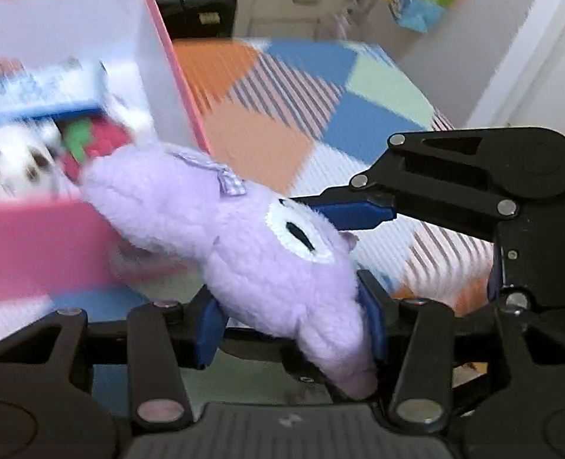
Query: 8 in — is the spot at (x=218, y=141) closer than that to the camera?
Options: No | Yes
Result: No
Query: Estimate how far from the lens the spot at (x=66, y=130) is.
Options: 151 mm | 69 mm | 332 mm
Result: 332 mm
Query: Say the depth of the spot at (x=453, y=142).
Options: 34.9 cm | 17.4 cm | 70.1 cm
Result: 17.4 cm
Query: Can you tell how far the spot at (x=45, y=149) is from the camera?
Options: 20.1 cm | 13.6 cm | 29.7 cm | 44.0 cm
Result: 29.7 cm
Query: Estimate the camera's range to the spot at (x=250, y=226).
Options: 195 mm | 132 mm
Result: 132 mm
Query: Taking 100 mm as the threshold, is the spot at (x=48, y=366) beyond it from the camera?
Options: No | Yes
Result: No
